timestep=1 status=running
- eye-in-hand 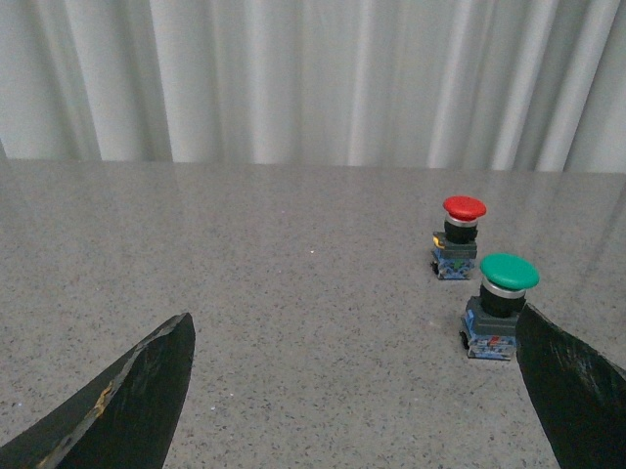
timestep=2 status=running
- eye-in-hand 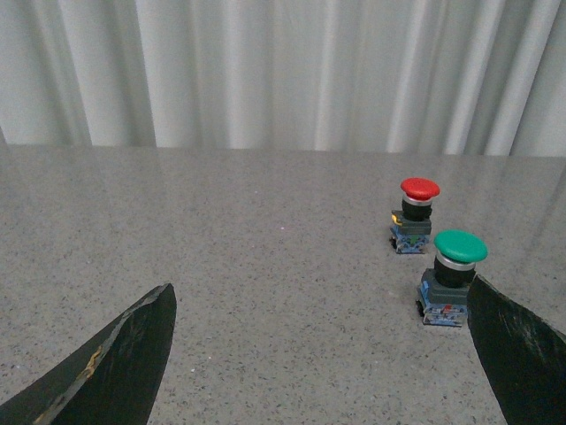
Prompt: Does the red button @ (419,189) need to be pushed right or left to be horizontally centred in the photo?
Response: left

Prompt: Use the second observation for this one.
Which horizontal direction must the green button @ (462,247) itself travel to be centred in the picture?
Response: left

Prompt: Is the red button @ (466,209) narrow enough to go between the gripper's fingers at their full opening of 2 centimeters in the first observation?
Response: no

